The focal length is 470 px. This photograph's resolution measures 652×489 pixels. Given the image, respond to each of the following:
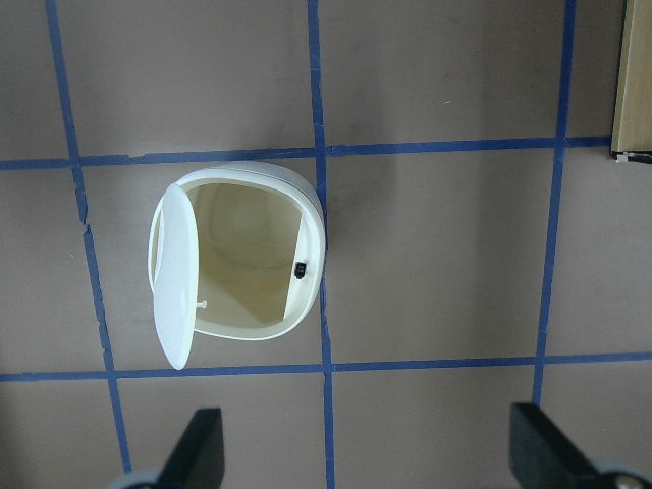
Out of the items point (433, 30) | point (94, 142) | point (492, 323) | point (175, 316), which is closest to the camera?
point (175, 316)

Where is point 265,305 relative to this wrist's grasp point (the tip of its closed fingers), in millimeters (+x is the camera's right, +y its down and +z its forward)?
(-71, -3, 265)

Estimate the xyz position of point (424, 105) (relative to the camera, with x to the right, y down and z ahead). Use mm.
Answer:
(87, -129, 446)

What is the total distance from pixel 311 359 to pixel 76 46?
0.39m

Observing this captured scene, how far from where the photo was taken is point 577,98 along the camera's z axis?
0.44 m

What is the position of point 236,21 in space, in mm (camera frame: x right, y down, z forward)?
(-86, -199, 427)

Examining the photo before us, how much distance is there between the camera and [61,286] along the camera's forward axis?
0.50 metres

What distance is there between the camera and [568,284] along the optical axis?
1.623 ft

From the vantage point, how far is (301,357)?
0.52 meters

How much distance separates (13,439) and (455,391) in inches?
20.52

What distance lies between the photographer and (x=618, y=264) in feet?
1.60

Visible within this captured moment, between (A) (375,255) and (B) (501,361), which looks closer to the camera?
(A) (375,255)

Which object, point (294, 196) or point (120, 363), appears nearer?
point (294, 196)

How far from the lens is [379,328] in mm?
510

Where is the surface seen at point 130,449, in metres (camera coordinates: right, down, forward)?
(-0.238, 0.246, 0.555)

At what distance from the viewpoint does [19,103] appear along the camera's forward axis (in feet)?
1.47

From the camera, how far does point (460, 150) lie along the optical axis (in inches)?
18.00

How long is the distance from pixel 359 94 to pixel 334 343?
0.26 m

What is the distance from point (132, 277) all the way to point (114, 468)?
248 millimetres

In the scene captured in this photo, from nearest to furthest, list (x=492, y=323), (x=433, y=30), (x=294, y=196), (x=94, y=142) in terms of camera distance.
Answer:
(x=294, y=196), (x=433, y=30), (x=94, y=142), (x=492, y=323)

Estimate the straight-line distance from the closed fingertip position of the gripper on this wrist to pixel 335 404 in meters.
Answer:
0.40

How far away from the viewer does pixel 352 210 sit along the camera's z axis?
1.553 ft

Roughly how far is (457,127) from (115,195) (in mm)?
344

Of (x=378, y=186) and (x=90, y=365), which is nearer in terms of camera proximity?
(x=378, y=186)

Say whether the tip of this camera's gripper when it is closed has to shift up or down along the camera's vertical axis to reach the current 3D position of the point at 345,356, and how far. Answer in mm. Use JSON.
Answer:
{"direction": "down", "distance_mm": 66}

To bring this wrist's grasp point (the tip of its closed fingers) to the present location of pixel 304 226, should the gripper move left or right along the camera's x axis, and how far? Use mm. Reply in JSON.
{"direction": "left", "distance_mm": 31}

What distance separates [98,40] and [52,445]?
18.09 inches
